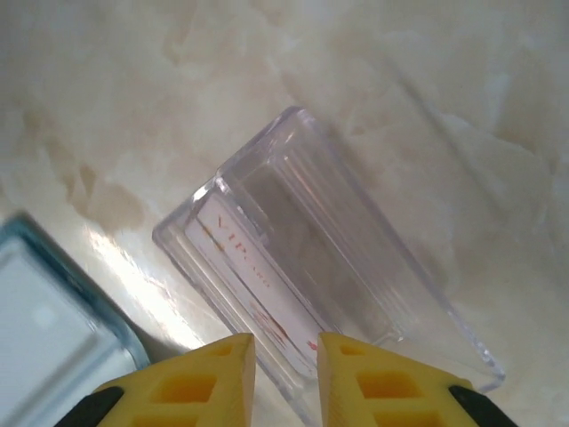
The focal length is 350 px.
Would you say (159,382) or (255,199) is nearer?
(159,382)

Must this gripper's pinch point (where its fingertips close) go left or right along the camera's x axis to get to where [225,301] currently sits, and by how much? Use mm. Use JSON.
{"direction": "left", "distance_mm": 30}

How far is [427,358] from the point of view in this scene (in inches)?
6.64

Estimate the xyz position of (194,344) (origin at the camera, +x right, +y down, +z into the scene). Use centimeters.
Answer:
(-4.5, 6.4, 17.5)

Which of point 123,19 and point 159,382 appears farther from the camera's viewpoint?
point 123,19

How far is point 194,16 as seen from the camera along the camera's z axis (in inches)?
6.08

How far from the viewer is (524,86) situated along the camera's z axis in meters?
0.149

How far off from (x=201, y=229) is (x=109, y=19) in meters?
0.104

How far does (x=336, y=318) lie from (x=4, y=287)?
158 mm

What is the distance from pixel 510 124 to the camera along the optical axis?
152mm

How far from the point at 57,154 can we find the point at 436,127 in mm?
178

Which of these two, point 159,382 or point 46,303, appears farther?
point 46,303

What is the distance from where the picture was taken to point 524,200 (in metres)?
0.156

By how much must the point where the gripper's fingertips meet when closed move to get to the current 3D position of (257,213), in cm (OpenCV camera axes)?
(-1.3, -3.7, 7.1)

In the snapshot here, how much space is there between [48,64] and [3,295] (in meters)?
0.111

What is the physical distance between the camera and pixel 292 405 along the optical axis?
0.177 m

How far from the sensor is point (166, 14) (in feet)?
0.508

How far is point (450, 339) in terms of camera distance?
0.545 feet

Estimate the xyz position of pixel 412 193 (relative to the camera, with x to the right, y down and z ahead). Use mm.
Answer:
(58, -11, 158)

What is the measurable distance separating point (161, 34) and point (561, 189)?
0.192 meters

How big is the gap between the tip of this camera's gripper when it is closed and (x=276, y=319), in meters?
0.078

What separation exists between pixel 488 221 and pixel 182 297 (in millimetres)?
149

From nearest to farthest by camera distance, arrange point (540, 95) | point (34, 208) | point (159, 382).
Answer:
1. point (159, 382)
2. point (540, 95)
3. point (34, 208)

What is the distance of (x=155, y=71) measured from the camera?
0.521 feet

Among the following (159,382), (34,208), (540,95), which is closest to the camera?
(159,382)

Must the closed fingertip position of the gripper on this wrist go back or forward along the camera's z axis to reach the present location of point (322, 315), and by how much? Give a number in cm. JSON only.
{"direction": "forward", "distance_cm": 7.5}

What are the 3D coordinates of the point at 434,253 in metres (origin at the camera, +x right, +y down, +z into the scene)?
(0.069, 0.017, 0.161)
